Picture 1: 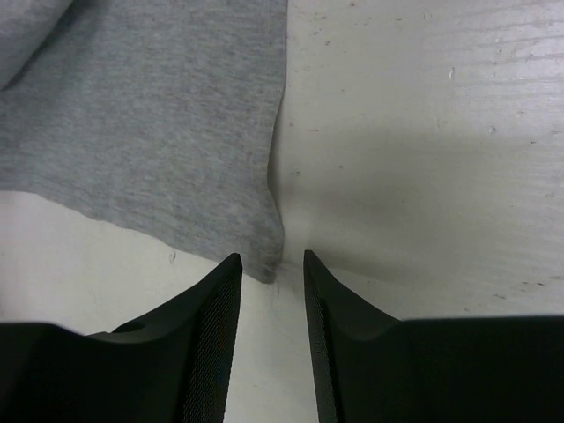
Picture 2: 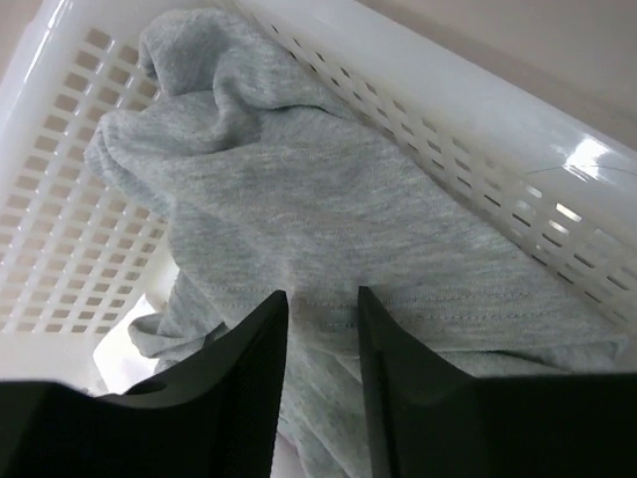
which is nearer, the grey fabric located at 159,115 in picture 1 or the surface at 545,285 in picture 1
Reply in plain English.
The surface at 545,285 in picture 1 is closest.

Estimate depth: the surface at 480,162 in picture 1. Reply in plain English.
Around 110 millimetres.

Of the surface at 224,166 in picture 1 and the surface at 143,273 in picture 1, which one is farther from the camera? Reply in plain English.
That would be the surface at 143,273 in picture 1.

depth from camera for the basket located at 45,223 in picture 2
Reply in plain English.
216 millimetres, roughly.

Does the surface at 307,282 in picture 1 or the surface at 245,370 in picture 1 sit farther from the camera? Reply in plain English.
It's the surface at 245,370 in picture 1.

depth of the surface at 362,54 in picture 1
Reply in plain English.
Somewhere near 121 millimetres.

